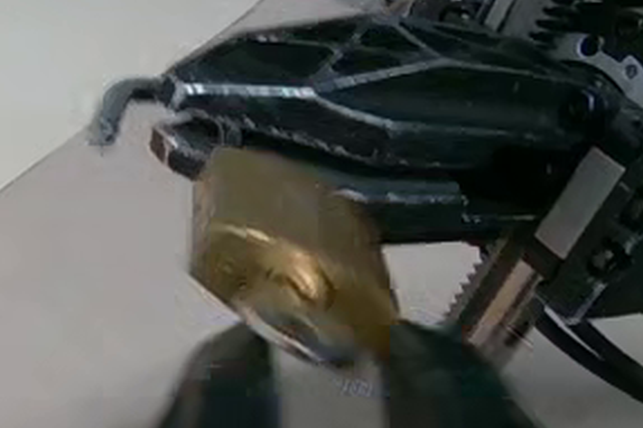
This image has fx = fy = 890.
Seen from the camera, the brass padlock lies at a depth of 8.9 centimeters.
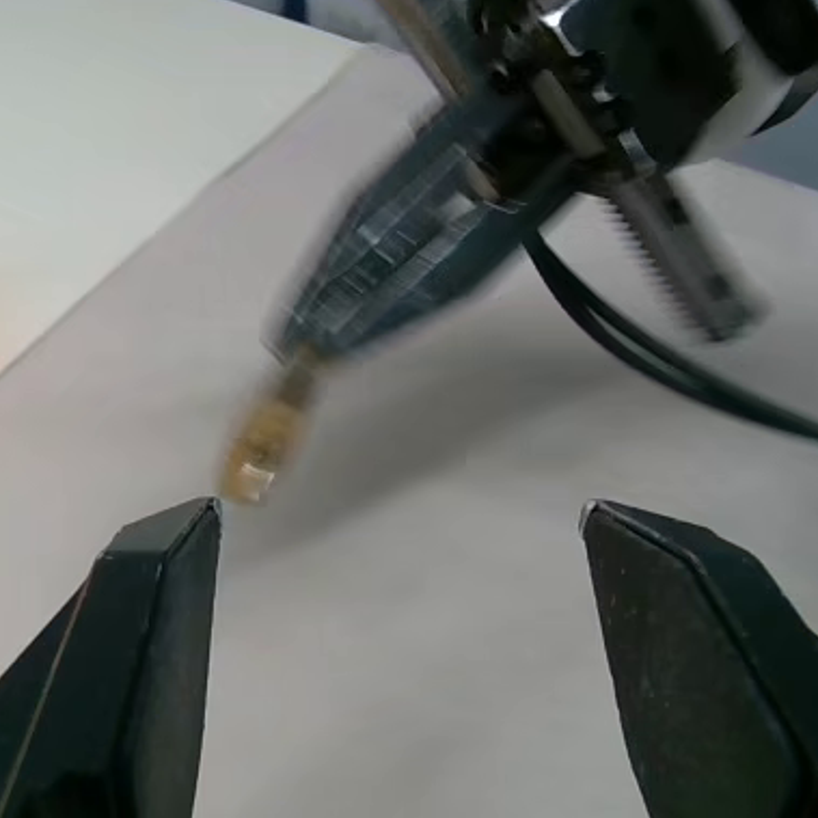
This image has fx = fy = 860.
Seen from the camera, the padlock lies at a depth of 14.9 centimeters.
